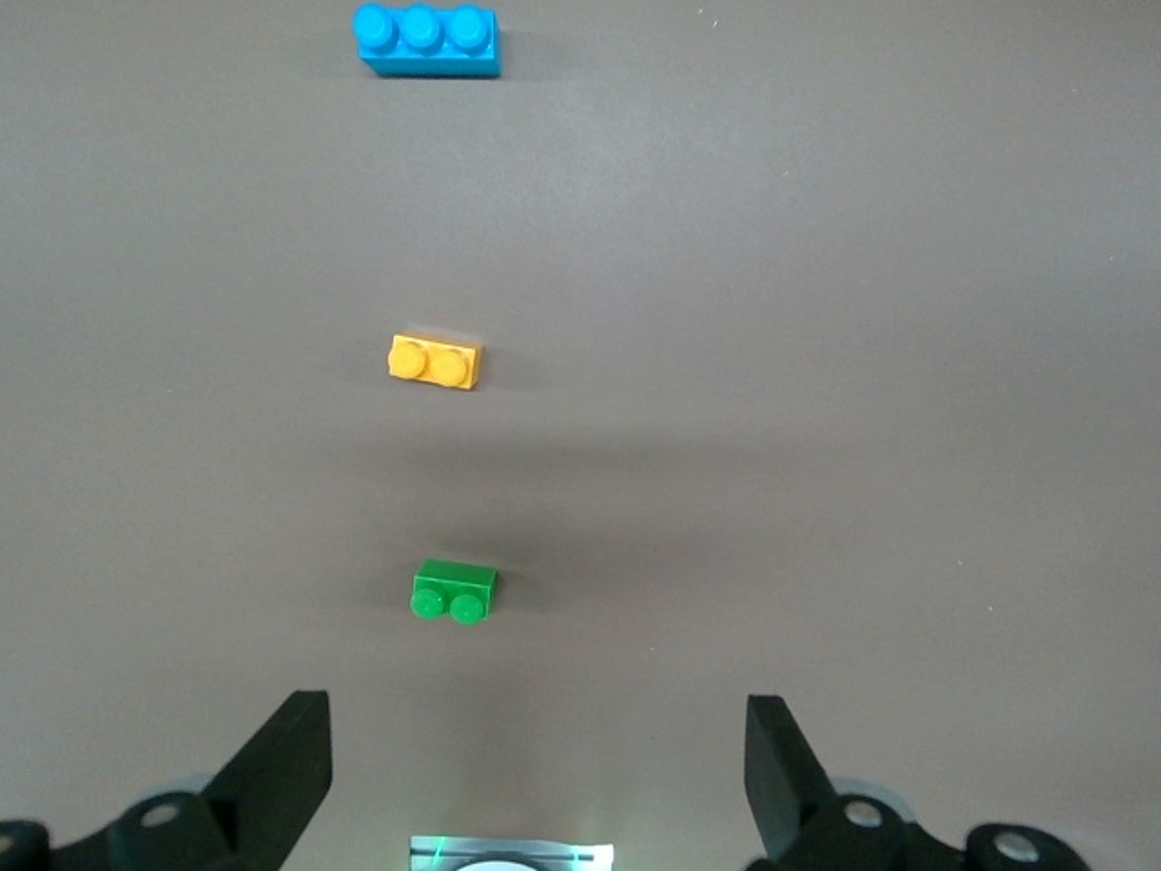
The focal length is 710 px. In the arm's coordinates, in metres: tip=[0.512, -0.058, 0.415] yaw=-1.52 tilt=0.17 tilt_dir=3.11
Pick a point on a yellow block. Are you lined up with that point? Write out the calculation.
Yellow block: at (421, 358)
Where the gripper would land: (580, 388)
Offset right in the picture ≈ -0.118 m
Offset up in the picture ≈ 0.032 m
Picture right, in the arm's axes = (cos(yaw), sin(yaw)) = (cos(-1.52), sin(-1.52)) = (0.051, -0.999)
Picture up, in the arm's axes = (-sin(yaw), cos(yaw)) = (0.999, 0.051)
Move = offset right × picture right + offset up × picture up = -0.118 × (0.051, -0.999) + 0.032 × (0.999, 0.051) = (0.026, 0.120) m
Goal = tip + move = (0.512, -0.058) + (0.026, 0.120) = (0.538, 0.062) m
Distance to move = √(0.026² + 0.120²) = 0.123 m
Lined up (within 0.02 m)? 0.123 ≥ 0.02, so no
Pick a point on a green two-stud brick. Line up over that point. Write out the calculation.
Green two-stud brick: at (448, 588)
Where the gripper would land: (580, 388)
Offset right in the picture ≈ -0.109 m
Offset up in the picture ≈ -0.156 m
Picture right, in the arm's axes = (cos(yaw), sin(yaw)) = (cos(-1.52), sin(-1.52)) = (0.051, -0.999)
Picture up, in the arm's axes = (-sin(yaw), cos(yaw)) = (0.999, 0.051)
Move = offset right × picture right + offset up × picture up = -0.109 × (0.051, -0.999) + (-0.156) × (0.999, 0.051) = (-0.161, 0.101) m
Goal = tip + move = (0.512, -0.058) + (-0.161, 0.101) = (0.351, 0.043) m
Distance to move = √((-0.161)² + 0.101²) = 0.190 m
Already lined up (within 0.02 m)? 0.190 ≥ 0.02, so no
